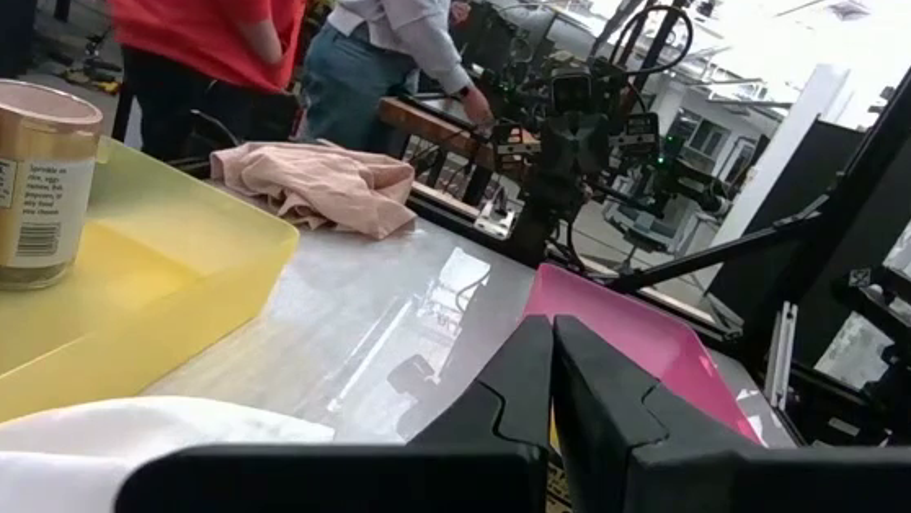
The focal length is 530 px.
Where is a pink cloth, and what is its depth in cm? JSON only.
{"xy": [330, 185], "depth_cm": 58.0}
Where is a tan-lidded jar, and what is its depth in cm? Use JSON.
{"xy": [48, 123], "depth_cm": 28.5}
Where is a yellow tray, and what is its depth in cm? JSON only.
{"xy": [185, 254], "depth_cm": 42.4}
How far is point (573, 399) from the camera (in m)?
0.08
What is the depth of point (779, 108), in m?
4.32
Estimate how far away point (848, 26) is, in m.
4.00
